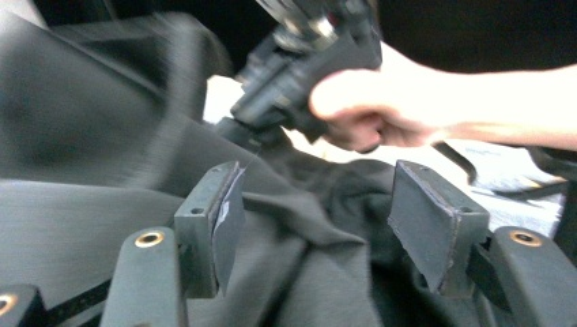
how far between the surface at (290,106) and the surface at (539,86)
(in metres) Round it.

around 0.19 metres

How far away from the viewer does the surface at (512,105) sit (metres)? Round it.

around 0.21 metres

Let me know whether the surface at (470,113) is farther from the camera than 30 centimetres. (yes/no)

no

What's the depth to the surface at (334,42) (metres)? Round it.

around 0.16 metres

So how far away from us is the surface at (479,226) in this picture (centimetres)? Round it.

around 7 centimetres

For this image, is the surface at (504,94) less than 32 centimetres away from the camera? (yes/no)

yes

